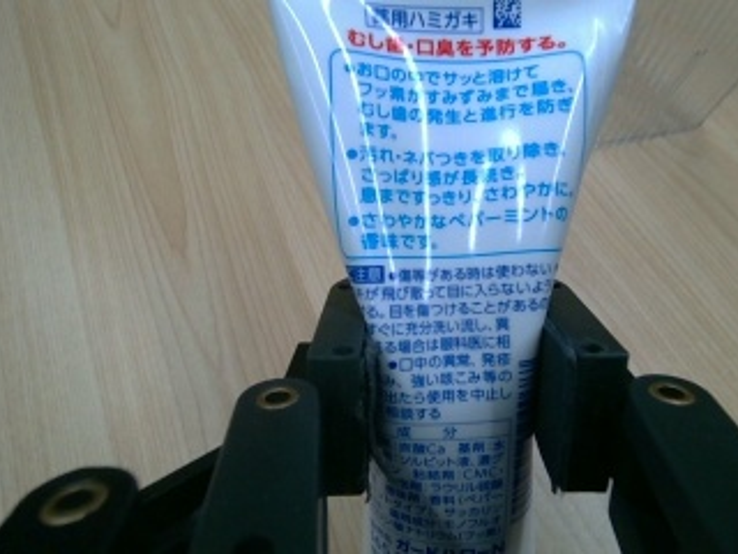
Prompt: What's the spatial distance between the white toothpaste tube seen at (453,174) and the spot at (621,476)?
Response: 5 cm

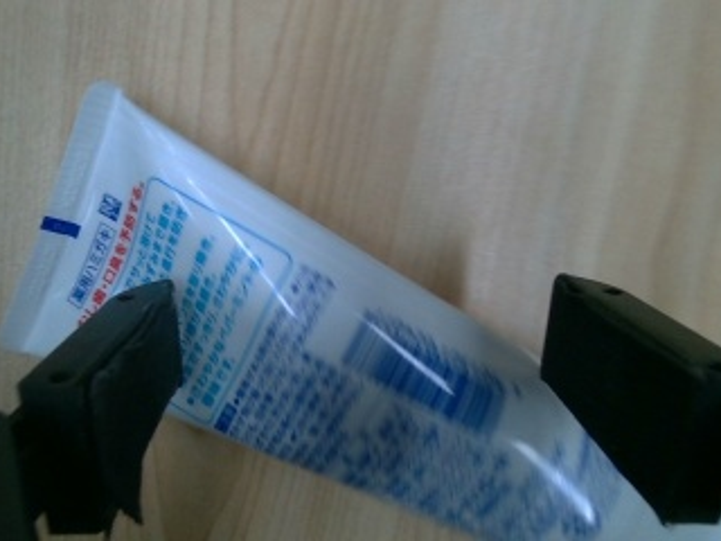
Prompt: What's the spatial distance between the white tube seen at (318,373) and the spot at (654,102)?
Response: 11 cm

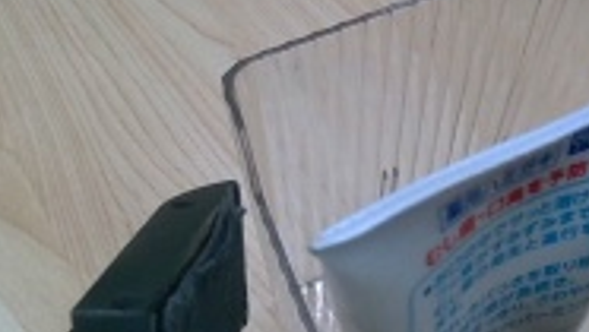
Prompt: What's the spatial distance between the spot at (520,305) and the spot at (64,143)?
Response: 20 cm

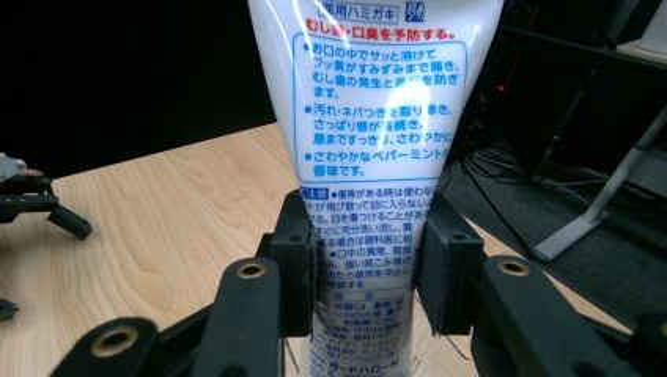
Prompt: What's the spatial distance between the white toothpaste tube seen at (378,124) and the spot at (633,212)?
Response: 211 cm

